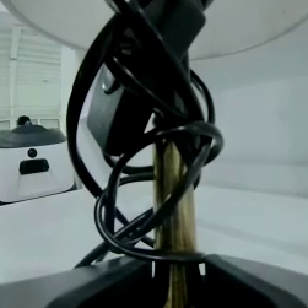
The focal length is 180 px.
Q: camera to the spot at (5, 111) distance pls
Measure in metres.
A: Approximately 3.237 metres
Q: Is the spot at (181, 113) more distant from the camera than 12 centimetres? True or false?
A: False
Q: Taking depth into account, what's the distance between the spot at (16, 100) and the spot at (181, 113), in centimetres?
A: Approximately 464.4 centimetres
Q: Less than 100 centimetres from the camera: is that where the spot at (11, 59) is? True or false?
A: False
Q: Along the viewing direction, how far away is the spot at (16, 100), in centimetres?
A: Approximately 348.2 centimetres
